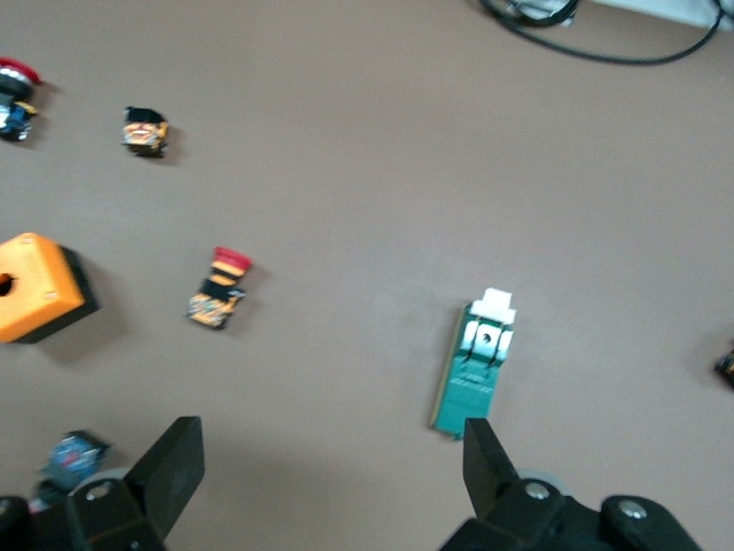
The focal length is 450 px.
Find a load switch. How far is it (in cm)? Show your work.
Pixel: (475, 362)
Edge pixels: (452, 437), (497, 290)
Size in pixels = sqrt((497 - 452)**2 + (437 - 290)**2) = 154 px
True size ~ 13.9 cm
Distance from the camera = focal length * true size / size in pixels = 450 * 13.9 / 154 = 40.6 cm
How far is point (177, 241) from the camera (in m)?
0.460
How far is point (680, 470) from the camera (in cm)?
41.4
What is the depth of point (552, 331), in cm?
44.1
